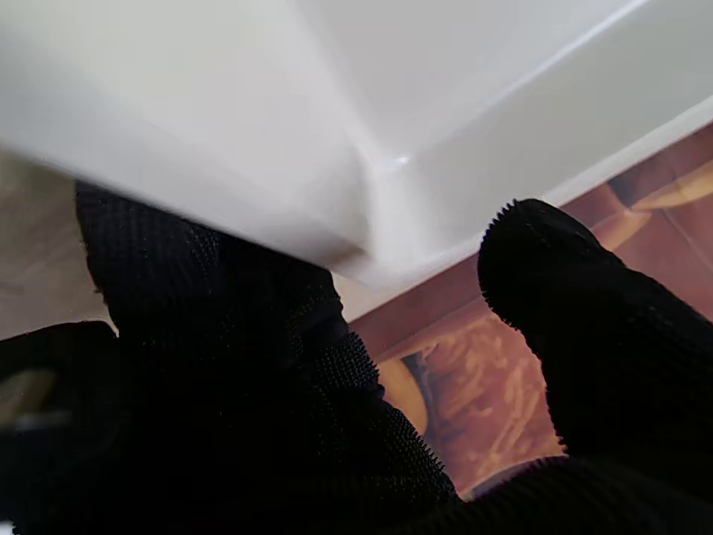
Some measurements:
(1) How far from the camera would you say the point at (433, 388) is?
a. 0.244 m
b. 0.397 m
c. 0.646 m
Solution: c
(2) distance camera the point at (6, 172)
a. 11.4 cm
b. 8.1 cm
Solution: b
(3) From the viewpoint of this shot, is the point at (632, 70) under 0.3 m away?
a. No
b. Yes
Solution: b
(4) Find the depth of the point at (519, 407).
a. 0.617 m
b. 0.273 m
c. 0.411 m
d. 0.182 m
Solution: a
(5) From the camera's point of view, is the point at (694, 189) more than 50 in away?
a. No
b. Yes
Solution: a
